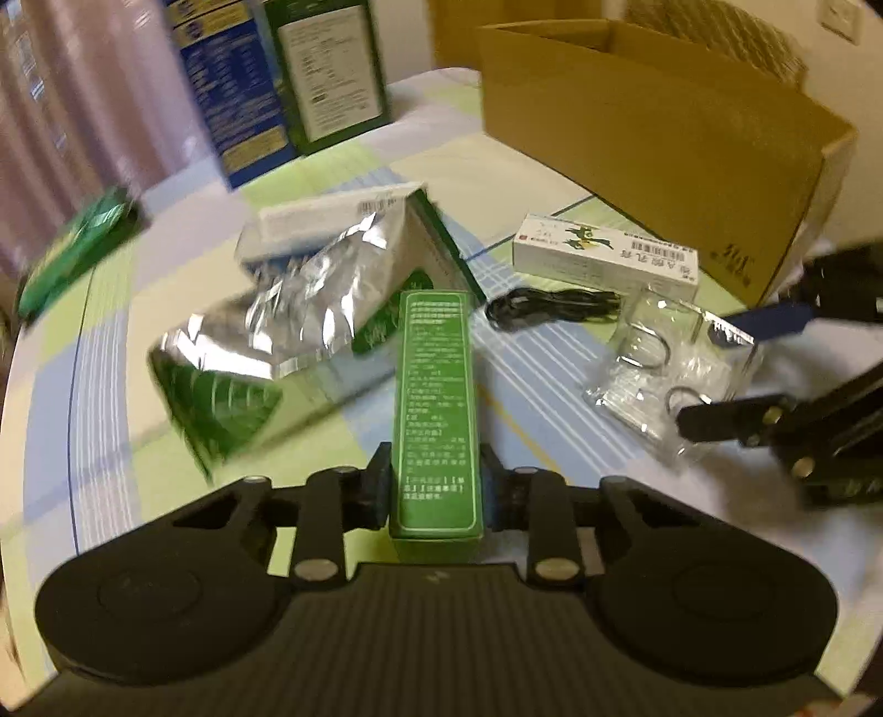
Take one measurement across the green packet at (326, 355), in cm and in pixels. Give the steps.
Actual size ~ 7.7 cm
Opposite edges: (281, 277), (351, 398)
Size in the image = sqrt((351 - 281)**2 + (398 - 277)**2) = 140 px
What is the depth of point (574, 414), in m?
0.207
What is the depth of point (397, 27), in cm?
60.4
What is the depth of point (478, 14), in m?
0.551
